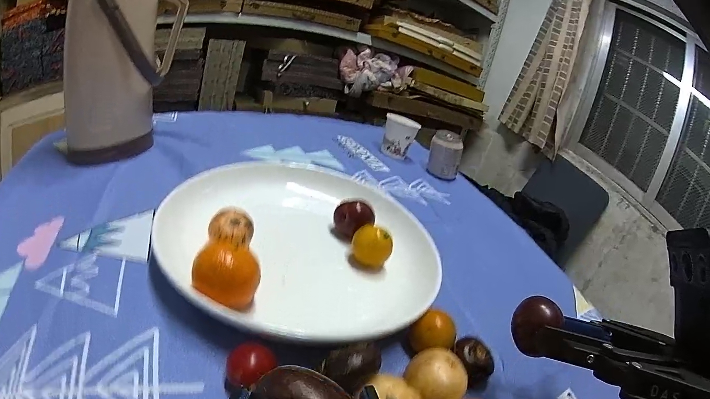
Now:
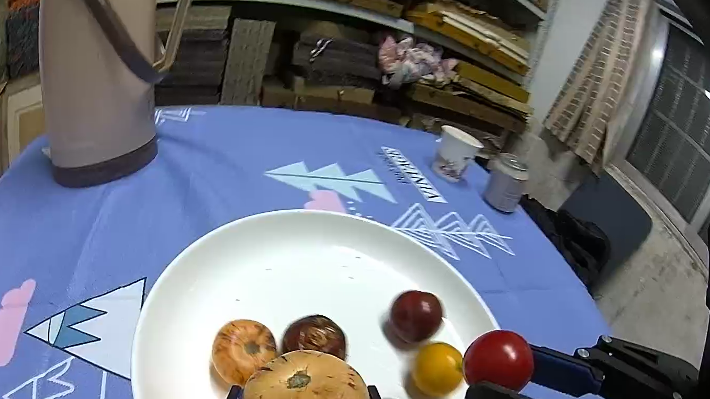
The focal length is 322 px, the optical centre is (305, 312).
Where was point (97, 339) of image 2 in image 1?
[119, 240]
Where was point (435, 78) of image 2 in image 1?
[392, 84]
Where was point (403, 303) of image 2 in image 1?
[341, 209]
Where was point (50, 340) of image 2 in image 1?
[80, 244]
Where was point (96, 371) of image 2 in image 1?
[117, 258]
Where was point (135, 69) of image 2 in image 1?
[143, 72]
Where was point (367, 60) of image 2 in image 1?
[329, 72]
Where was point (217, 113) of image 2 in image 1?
[200, 115]
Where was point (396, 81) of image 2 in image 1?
[357, 89]
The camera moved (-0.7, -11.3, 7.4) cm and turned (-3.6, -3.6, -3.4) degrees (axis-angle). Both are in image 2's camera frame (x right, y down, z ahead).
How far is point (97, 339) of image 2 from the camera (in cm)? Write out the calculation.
Match in image 1: (119, 240)
Lens distortion: too large to triangulate
Depth by eye: about 19.7 cm
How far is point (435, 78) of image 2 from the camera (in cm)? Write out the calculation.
Match in image 1: (392, 84)
Lens distortion: too large to triangulate
Depth by eye: about 102.8 cm
